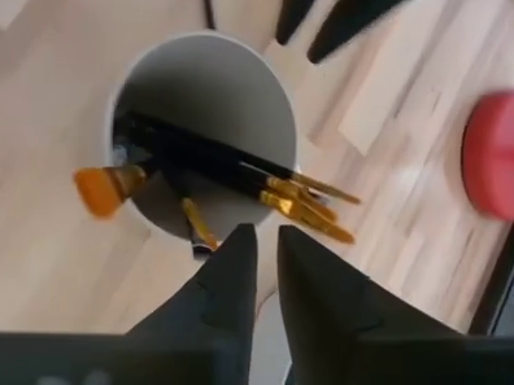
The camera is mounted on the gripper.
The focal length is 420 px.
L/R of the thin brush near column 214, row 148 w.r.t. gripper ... left
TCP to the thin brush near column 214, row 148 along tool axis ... 3.8in
